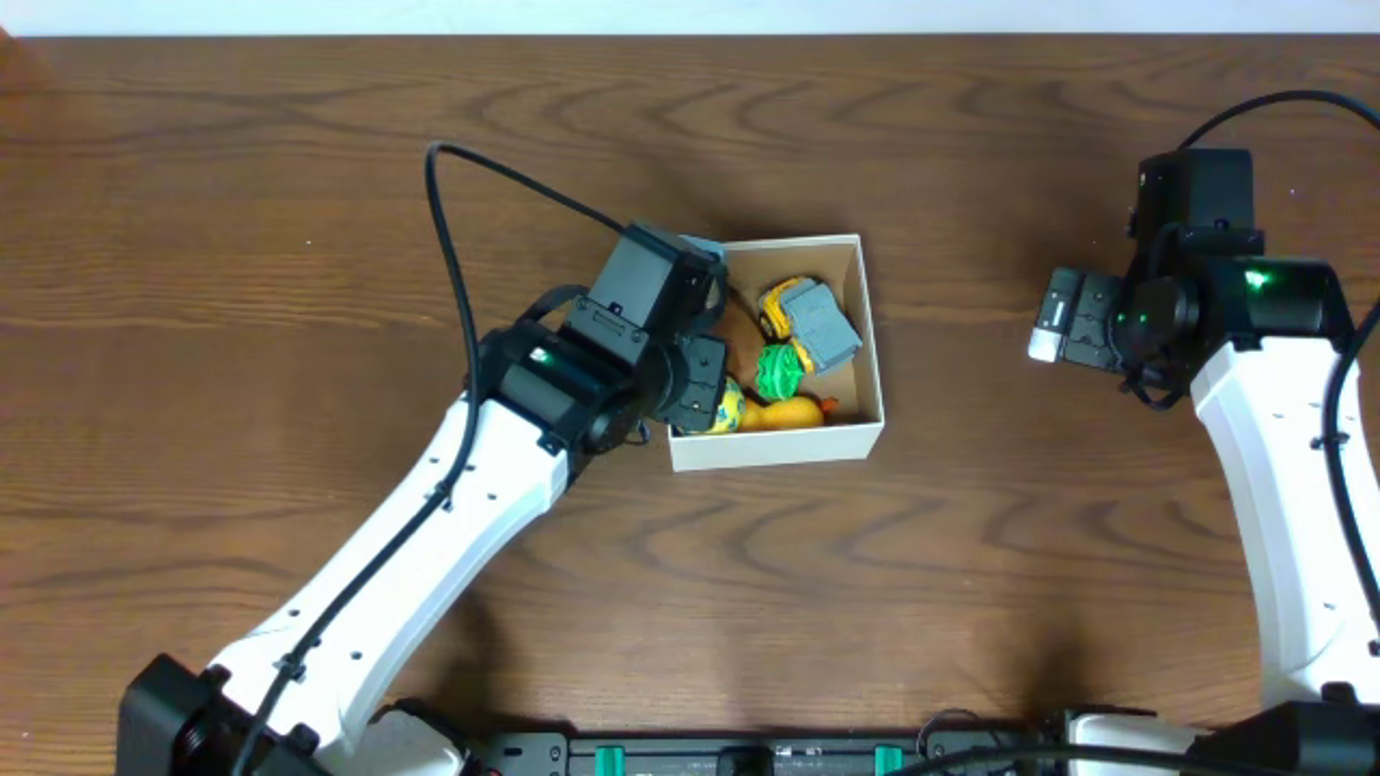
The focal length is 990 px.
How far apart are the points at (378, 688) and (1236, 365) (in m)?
0.44
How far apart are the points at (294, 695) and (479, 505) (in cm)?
11.2
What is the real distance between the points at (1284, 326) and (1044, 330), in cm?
23.3
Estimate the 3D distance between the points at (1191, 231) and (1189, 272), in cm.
4.8
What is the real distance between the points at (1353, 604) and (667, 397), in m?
0.38
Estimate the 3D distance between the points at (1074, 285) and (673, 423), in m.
0.31
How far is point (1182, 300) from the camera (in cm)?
51.6
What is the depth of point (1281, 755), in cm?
40.7
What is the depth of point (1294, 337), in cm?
48.9
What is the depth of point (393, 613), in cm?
43.1
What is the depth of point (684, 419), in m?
0.67
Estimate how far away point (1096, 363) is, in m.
0.69
